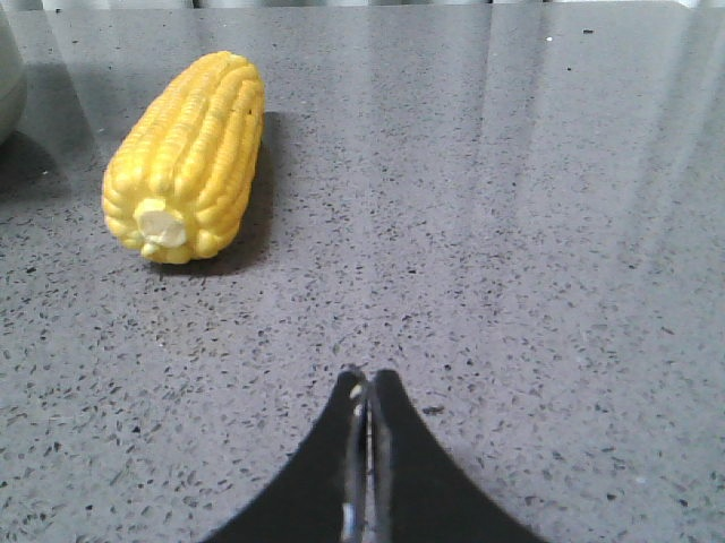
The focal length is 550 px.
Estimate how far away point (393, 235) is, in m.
0.238
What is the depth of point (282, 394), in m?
0.170
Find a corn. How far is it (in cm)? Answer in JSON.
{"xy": [187, 153], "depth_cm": 20.1}
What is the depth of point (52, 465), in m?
0.152
